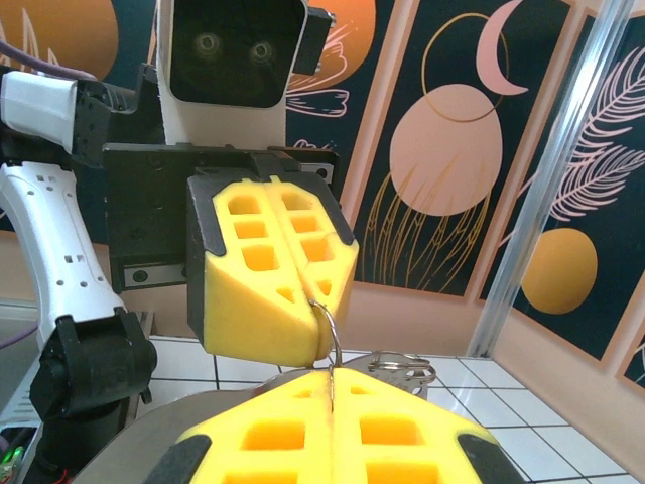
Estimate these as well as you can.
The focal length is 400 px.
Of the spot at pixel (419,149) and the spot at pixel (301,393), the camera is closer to the spot at pixel (301,393).
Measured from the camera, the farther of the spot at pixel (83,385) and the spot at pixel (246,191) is the spot at pixel (83,385).
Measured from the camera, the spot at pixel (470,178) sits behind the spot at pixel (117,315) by 43.5 cm.
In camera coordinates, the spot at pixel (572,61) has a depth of 78.6 cm.
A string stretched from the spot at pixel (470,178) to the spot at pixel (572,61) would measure 30.8 cm.
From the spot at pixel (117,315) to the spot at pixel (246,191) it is 29.6 cm.
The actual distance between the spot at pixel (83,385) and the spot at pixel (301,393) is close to 31.6 cm.
